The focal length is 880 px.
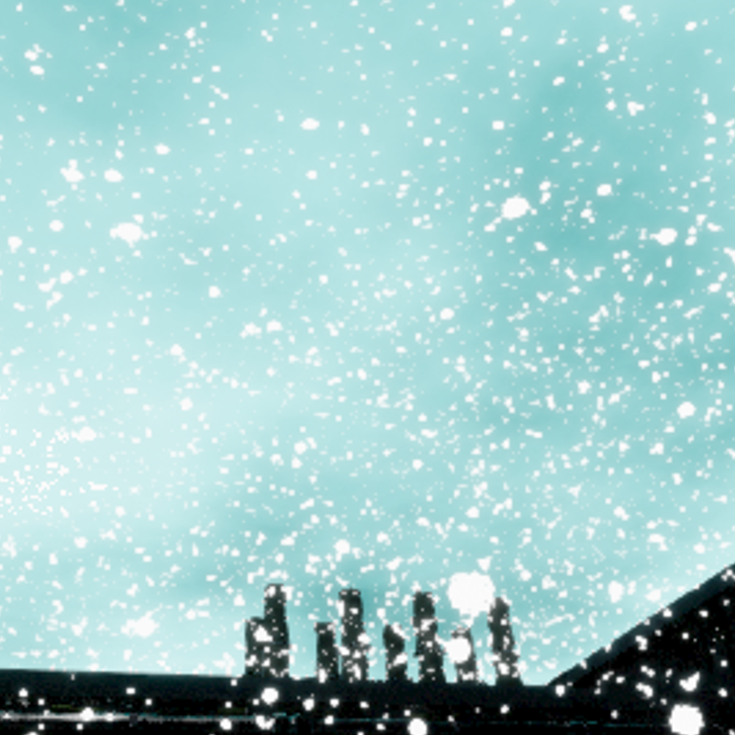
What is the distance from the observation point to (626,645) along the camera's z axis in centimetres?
4073

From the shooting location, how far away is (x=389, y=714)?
27959mm

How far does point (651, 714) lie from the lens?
102 ft

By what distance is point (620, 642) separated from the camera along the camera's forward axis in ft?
135

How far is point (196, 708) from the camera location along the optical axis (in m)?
26.6

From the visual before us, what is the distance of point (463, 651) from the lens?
5.17 meters

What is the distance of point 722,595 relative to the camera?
1411 inches

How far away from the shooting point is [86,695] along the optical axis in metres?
24.9

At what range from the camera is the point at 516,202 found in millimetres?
5208
